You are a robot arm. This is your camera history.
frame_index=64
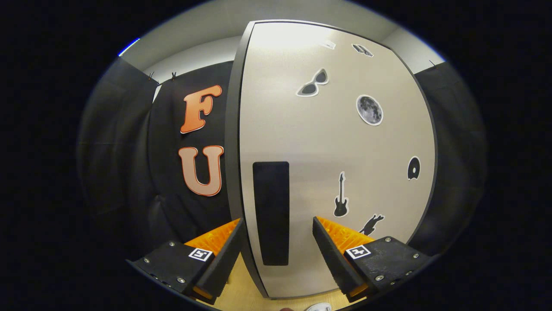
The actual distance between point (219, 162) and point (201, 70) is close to 78cm.
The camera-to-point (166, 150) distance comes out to 67cm.
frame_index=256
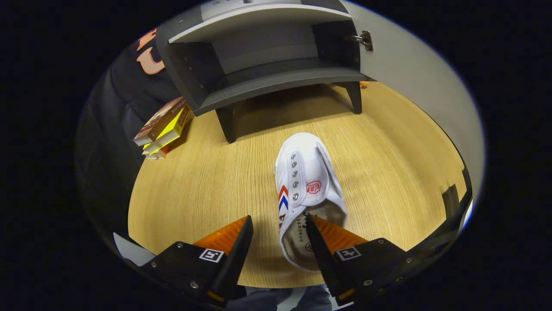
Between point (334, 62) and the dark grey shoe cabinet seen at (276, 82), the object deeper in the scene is point (334, 62).
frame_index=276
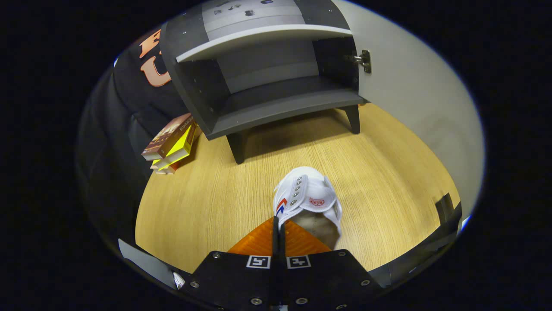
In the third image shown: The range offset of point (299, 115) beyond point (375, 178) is 24cm.
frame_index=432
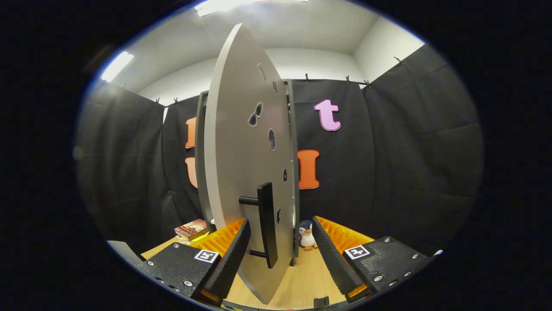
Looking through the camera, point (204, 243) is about 8cm away.
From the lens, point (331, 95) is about 107cm away.
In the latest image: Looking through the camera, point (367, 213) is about 105cm away.
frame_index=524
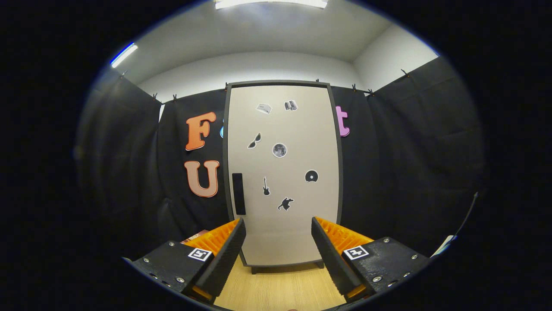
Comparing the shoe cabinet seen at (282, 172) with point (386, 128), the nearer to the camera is the shoe cabinet seen at (282, 172).
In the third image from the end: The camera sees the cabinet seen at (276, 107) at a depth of 30cm.
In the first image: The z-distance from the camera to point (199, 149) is 67cm.
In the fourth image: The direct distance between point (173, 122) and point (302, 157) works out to 127cm.
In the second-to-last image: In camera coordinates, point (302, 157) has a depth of 110cm.
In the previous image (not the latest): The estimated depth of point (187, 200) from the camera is 104cm.
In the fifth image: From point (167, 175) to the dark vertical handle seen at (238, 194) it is 89cm.
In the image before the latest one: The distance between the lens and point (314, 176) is 110cm.
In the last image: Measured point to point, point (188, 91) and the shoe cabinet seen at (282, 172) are 132cm apart.
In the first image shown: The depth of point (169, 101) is 67cm.
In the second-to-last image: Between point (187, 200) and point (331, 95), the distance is 170cm.
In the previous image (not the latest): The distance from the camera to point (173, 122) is 103cm.
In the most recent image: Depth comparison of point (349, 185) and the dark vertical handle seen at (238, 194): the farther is point (349, 185).
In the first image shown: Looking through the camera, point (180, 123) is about 67cm away.
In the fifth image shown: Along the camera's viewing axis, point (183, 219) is 88cm out.
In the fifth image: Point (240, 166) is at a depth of 44cm.
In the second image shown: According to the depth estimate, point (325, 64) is 30cm from the camera.
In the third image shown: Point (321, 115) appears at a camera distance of 46cm.
